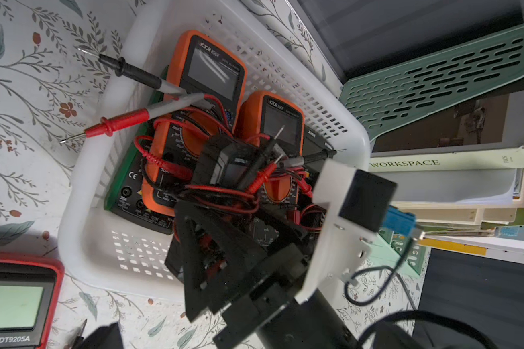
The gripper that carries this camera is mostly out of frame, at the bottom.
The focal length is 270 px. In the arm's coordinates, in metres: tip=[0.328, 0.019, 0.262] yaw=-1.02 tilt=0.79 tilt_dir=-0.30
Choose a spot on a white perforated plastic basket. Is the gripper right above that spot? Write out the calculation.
White perforated plastic basket: pixel (112, 253)
Spot straight below the gripper: (119, 248)
Gap right in the image ≈ -0.009 m
Gap up in the image ≈ -0.001 m
Image right, in the arm's axes = (cos(yaw), sin(yaw)) = (cos(-1.02), sin(-1.02)) = (0.523, -0.852)
Image up, in the arm's axes = (-sin(yaw), cos(yaw)) = (0.852, 0.523)
Move = gap right × image right + gap up × image up = -0.009 × (0.523, -0.852) + (-0.001) × (0.852, 0.523) = (-0.006, 0.007) m
New position = tip + move = (0.328, 0.019) + (-0.006, 0.007) = (0.322, 0.026) m
Distance to move = √((-0.006)² + 0.007²) = 0.009 m
Lined up (within 0.02 m)? 0.009 < 0.02, so yes
